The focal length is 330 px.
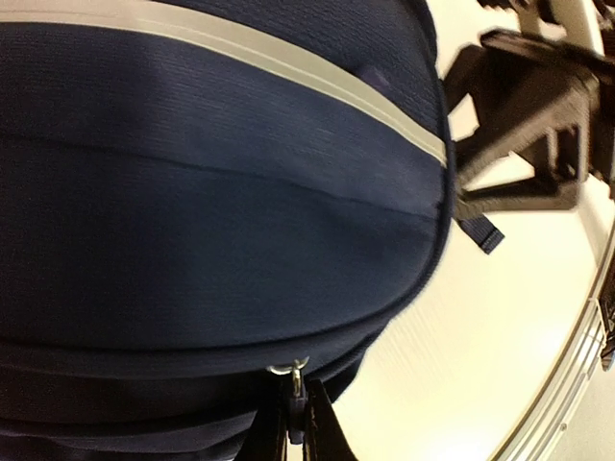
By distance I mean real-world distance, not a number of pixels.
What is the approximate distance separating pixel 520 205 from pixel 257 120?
0.374 feet

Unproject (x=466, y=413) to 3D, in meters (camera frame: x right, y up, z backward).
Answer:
(0.154, -0.174, -0.239)

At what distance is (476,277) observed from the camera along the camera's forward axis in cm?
26.4

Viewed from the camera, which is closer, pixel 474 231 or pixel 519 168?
pixel 474 231

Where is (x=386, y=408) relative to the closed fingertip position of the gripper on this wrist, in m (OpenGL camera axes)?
(0.066, -0.089, -0.123)

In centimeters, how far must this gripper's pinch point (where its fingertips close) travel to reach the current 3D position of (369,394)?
15.0

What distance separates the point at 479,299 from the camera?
26.2cm

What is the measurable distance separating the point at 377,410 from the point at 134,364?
21.4 cm

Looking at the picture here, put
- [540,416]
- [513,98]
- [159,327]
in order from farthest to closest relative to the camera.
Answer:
[540,416] → [513,98] → [159,327]

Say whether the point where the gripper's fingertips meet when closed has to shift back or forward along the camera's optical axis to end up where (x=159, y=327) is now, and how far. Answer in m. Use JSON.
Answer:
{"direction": "back", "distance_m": 0.032}

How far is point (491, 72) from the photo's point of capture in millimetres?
128

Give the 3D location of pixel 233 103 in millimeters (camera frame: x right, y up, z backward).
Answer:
(-15, 27, -69)

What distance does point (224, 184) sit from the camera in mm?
69

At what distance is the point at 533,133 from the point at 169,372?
13.3cm

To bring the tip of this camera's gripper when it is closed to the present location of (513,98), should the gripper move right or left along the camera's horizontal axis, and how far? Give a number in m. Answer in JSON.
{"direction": "right", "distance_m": 0.083}

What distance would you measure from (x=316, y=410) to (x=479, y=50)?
0.166m

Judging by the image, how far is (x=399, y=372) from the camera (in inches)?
8.86

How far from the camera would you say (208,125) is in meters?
0.067

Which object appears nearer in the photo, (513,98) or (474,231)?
(513,98)

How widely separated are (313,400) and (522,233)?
0.326 metres

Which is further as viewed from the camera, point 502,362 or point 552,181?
point 502,362

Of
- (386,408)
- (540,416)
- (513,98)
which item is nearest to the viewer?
(513,98)

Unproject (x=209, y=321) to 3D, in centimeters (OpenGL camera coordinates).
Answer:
(-1.9, -2.1, -6.7)

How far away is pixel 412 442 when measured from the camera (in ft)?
0.717

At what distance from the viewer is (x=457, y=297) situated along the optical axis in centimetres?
25.4

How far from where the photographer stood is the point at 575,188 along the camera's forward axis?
0.326 feet

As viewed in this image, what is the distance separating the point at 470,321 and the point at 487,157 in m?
0.199
